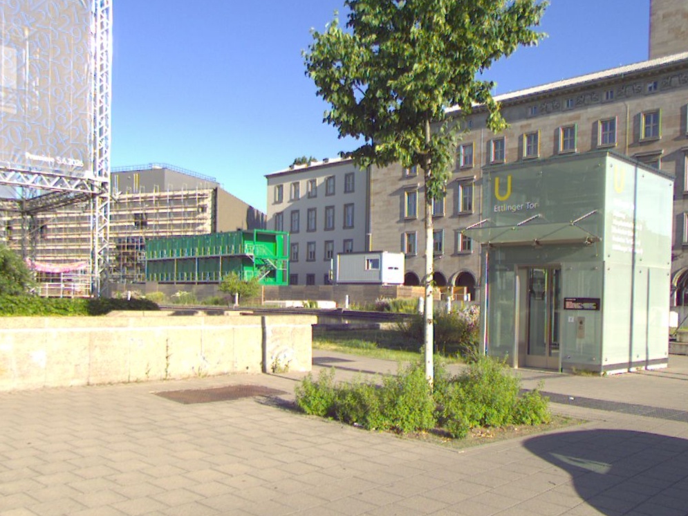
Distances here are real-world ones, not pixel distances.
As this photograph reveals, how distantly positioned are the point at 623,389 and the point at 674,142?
51688 millimetres

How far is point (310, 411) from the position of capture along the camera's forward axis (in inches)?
309

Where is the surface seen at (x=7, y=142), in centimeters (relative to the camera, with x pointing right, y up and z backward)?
(-738, 243, -1485)

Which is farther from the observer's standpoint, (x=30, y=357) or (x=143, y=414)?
(x=30, y=357)

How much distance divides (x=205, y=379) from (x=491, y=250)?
308 inches

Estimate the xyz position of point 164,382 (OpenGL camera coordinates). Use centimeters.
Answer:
(-256, -170, -956)

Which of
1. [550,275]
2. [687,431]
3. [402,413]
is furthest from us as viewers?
[550,275]

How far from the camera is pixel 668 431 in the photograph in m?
7.64

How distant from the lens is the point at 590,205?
13898mm

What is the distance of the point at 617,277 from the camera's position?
13846 mm

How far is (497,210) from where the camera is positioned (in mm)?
15360

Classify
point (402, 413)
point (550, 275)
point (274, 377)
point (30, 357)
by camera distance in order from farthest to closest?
point (550, 275), point (274, 377), point (30, 357), point (402, 413)

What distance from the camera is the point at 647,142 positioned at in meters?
58.1

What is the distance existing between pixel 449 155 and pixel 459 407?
2.86m

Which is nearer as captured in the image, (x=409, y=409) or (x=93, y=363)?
(x=409, y=409)

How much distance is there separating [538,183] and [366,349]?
5385mm

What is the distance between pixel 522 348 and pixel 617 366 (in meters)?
1.93

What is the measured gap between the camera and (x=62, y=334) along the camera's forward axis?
894 cm

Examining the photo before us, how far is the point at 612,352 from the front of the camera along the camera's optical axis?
13.6 metres

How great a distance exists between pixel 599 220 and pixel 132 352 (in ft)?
30.1

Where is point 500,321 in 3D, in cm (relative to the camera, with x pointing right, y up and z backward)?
(340, -135, -1515)

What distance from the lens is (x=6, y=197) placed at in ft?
63.7

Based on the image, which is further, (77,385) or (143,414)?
(77,385)
